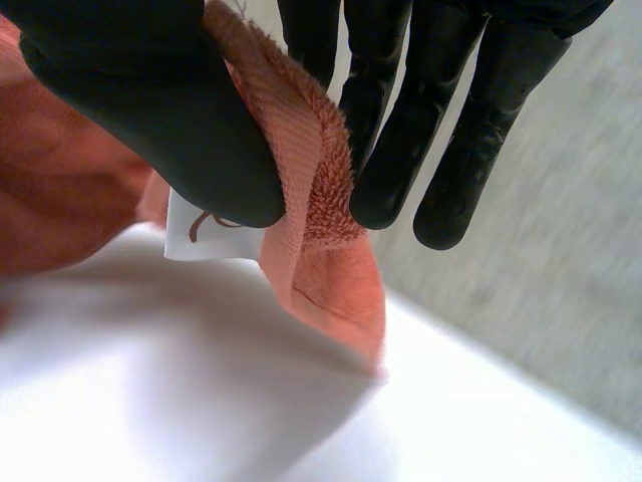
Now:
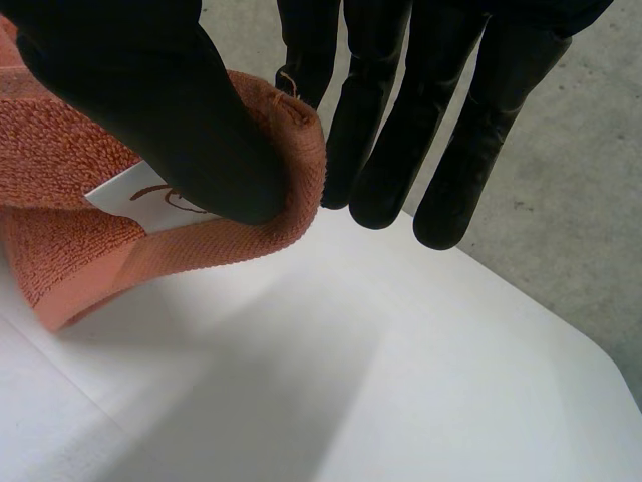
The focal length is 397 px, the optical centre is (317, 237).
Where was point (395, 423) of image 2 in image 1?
out of view
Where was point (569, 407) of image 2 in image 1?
out of view
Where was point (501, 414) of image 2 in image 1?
out of view
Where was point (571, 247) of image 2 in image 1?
out of view
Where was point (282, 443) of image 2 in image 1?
out of view
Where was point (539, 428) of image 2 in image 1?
out of view
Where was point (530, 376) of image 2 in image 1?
out of view
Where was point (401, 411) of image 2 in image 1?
out of view
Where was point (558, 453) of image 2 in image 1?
out of view
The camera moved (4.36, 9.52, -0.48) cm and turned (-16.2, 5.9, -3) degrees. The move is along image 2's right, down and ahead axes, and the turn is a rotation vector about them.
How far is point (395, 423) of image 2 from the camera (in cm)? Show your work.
Same point in image 1: out of view, so can't triangulate
Estimated depth ≈ 25.0 cm
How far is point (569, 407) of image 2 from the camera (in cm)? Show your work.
Same point in image 1: out of view, so can't triangulate
Estimated depth ≈ 37.4 cm
